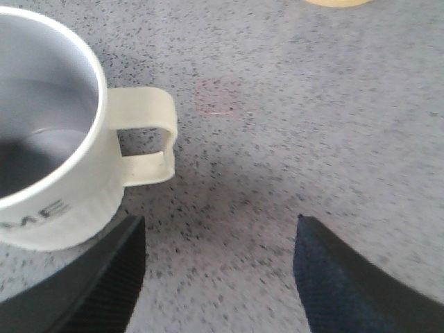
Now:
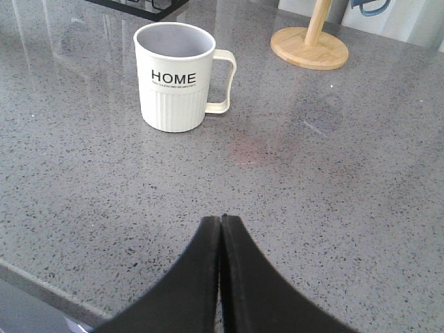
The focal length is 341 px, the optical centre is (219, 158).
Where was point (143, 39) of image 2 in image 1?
out of view
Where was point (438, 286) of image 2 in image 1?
out of view
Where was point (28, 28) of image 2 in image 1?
out of view
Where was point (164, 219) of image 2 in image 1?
out of view
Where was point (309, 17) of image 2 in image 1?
out of view
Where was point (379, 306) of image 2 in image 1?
out of view
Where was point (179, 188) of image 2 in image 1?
out of view
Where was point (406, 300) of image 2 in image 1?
out of view
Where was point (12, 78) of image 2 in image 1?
out of view
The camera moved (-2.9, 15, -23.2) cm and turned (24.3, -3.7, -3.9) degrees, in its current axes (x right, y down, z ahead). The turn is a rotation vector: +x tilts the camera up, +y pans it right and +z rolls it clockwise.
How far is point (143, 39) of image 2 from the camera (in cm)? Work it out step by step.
In image 1: out of view, so can't triangulate
Depth ≈ 36.4 cm
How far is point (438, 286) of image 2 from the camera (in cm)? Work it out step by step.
In image 1: out of view, so can't triangulate
Depth ≈ 29.0 cm
